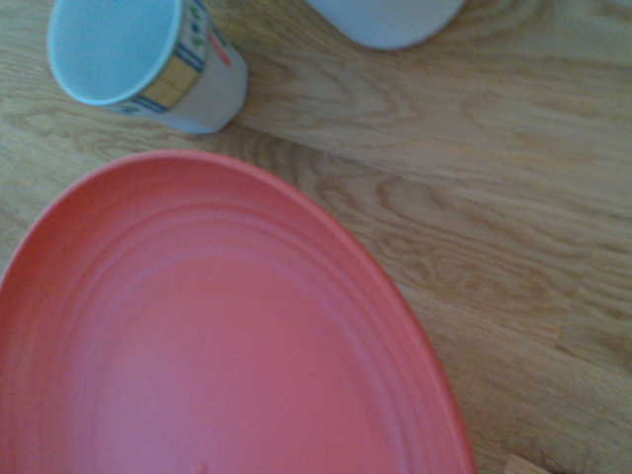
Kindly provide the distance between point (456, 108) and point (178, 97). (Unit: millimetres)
~136 mm
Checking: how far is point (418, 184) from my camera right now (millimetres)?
~295 mm
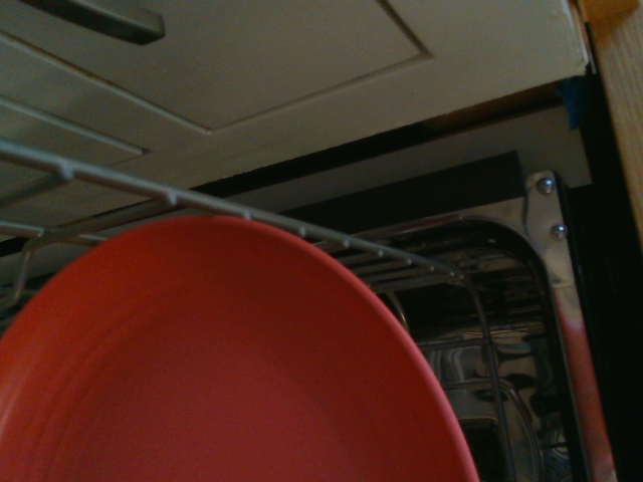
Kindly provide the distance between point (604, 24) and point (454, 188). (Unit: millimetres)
~114 mm
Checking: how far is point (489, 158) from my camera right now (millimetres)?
~355 mm
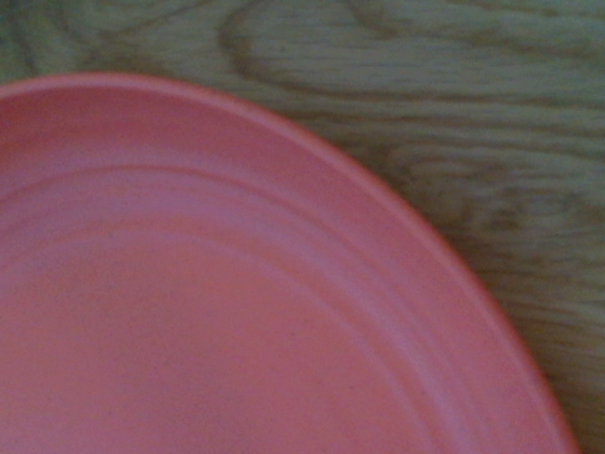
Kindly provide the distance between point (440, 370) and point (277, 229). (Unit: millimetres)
~39 mm
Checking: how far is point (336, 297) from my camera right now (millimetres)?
~160 mm
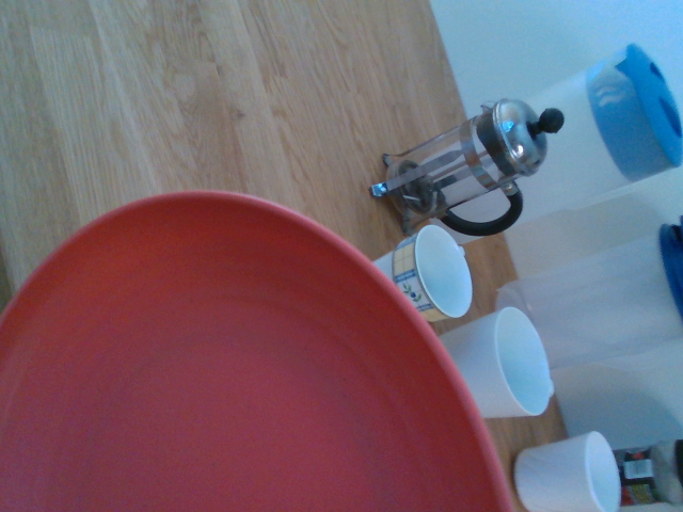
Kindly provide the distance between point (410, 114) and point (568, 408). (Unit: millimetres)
~379 mm
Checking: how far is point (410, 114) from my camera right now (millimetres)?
~709 mm
